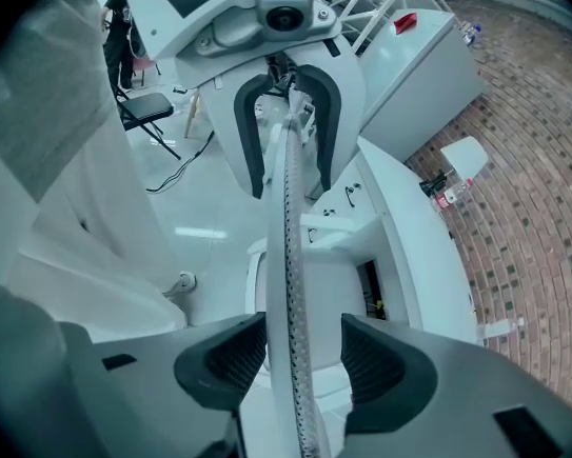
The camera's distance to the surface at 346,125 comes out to 9.3 cm.
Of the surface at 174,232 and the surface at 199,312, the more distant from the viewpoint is the surface at 174,232.
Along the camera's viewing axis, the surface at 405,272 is 37.0 cm out.
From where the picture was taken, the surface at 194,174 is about 107.7 cm away.
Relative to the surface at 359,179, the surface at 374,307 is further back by 45.2 cm.
